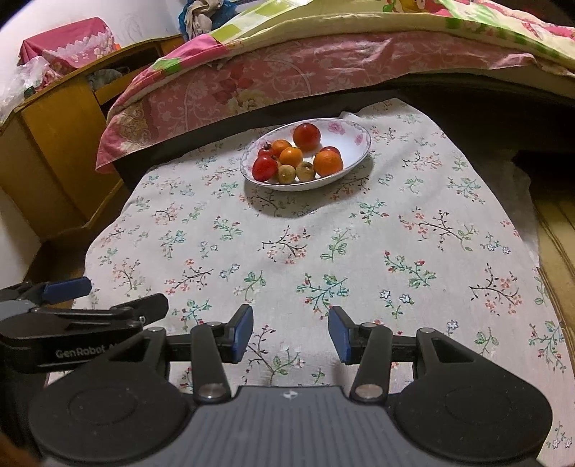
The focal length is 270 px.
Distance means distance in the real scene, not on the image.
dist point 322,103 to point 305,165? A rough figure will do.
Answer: 0.21m.
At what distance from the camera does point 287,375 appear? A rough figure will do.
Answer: 0.19m.
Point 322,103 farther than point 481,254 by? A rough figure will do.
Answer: 0.23m.
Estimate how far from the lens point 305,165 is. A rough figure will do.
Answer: 0.32m.
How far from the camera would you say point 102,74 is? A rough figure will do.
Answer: 0.73m.
